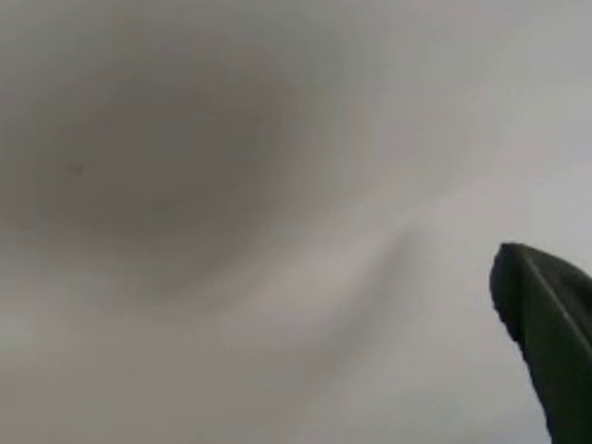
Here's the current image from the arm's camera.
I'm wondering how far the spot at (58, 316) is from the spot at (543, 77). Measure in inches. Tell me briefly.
Roughly 4.0 inches in a straight line.
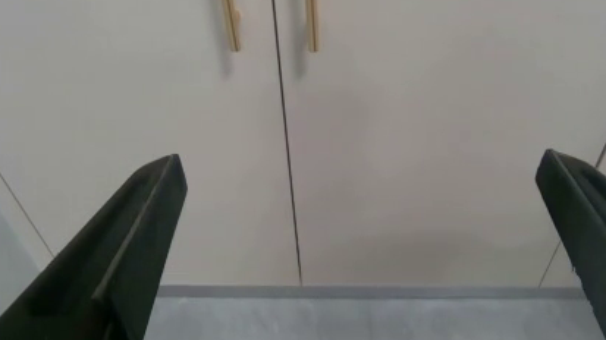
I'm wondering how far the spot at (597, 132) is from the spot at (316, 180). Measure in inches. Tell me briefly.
Roughly 14.4 inches in a straight line.
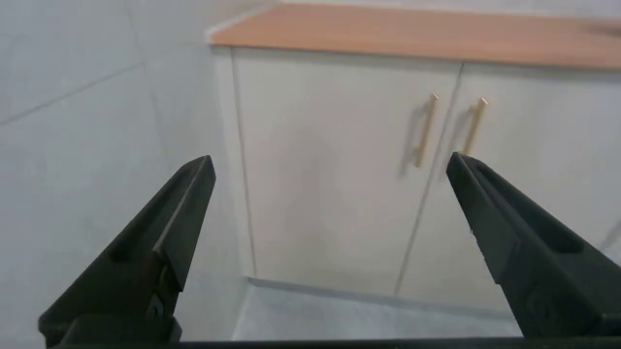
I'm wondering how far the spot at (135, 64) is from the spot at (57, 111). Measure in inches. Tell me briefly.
Roughly 5.1 inches in a straight line.
